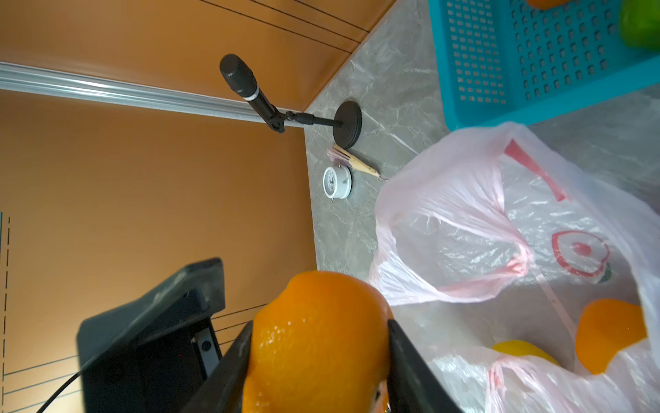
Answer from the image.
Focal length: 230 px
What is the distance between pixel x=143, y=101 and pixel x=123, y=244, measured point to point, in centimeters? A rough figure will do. 38 cm
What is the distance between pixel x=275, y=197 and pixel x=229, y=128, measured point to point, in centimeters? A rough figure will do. 27 cm
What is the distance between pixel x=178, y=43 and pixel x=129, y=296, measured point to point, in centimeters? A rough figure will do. 61 cm
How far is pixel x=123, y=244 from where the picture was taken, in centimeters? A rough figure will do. 61 cm
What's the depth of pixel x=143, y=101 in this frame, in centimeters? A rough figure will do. 67 cm
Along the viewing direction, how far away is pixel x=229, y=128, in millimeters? 793 mm
